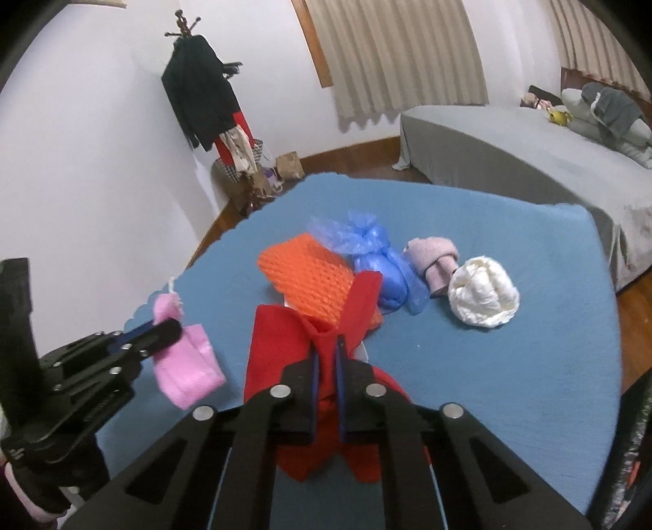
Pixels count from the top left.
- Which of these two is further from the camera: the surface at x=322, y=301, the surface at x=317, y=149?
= surface at x=317, y=149
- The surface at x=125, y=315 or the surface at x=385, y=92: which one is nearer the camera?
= surface at x=125, y=315
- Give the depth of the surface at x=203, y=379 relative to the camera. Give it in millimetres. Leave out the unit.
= 139
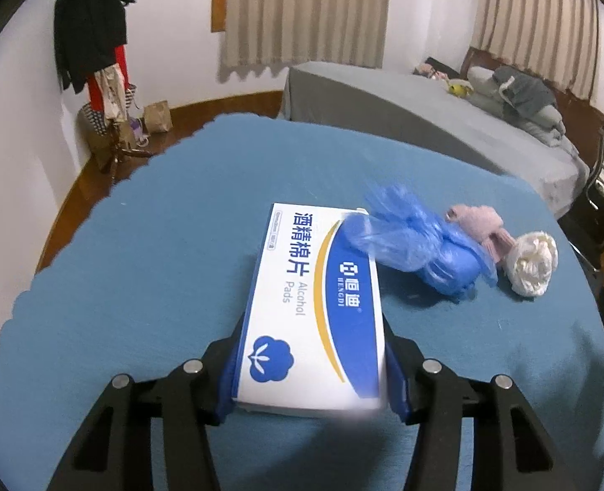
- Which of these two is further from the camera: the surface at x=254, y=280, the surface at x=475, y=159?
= surface at x=475, y=159
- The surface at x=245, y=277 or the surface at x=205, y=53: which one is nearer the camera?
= surface at x=245, y=277
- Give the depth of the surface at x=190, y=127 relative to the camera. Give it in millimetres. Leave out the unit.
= 1799
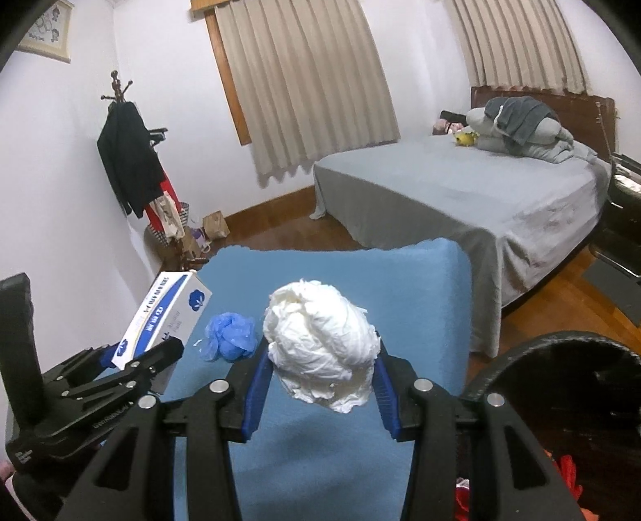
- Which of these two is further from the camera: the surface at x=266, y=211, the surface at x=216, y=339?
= surface at x=266, y=211
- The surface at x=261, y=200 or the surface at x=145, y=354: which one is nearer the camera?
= surface at x=145, y=354
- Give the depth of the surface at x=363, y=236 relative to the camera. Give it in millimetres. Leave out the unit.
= 1479
